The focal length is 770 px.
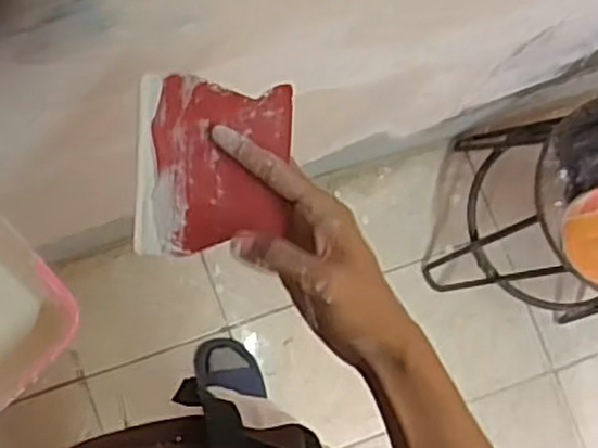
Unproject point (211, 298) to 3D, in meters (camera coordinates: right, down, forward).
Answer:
(-0.180, 0.150, 1.529)

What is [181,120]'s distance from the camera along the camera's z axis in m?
0.524

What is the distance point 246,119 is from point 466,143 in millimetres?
1134

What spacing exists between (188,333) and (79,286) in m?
0.229

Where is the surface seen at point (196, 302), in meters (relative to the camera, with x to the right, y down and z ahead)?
(-0.205, 0.154, 1.508)

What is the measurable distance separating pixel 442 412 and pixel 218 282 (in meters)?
1.114

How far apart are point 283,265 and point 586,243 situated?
0.813 m

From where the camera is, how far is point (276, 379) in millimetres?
1556

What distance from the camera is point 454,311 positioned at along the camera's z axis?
5.263 ft

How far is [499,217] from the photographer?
5.487 feet

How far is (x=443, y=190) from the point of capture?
1.637 metres

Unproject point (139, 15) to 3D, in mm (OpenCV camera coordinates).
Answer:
(-109, -141, 516)

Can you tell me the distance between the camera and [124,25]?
20.63 inches

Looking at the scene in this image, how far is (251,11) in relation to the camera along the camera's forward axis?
603 millimetres

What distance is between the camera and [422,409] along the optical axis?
0.467 meters

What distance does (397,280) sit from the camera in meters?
1.597

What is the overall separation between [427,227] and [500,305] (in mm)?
215

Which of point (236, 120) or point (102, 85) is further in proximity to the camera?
point (102, 85)

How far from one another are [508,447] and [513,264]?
14.12 inches
